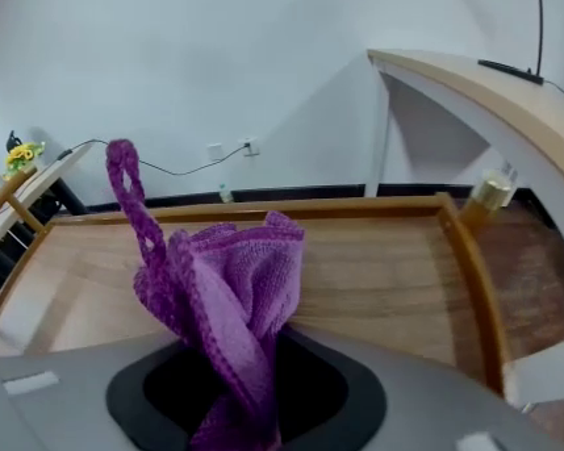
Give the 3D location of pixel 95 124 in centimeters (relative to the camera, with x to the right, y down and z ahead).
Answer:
(-119.5, -67.4, 86.8)

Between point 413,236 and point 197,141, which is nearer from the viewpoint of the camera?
point 413,236

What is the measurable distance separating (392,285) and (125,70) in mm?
1281

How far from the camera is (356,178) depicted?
994 millimetres

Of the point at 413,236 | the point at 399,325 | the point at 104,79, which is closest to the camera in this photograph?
the point at 399,325

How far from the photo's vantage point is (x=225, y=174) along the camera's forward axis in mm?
1090

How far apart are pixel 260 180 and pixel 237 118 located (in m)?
0.365

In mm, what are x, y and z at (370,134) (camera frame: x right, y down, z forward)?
(398, -399, 814)

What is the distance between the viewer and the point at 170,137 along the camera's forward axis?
3.069 ft

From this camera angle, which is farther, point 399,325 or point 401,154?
point 401,154

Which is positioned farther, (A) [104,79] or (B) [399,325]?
(A) [104,79]

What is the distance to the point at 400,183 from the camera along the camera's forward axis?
0.960 metres

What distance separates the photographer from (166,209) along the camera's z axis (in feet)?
0.640

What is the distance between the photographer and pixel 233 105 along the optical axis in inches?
31.25

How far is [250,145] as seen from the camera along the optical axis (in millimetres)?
935

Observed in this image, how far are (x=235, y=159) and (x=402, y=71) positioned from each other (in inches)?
32.88

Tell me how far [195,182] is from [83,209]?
0.663 metres

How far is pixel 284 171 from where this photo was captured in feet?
3.380

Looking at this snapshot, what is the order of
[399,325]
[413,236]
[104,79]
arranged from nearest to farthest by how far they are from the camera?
[399,325] → [413,236] → [104,79]

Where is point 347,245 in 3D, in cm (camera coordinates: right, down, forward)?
(4.9, 1.5, 14.6)

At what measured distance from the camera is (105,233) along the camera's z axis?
8.05 inches

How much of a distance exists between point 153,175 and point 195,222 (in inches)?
51.31

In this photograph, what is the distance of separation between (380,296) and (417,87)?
491 millimetres
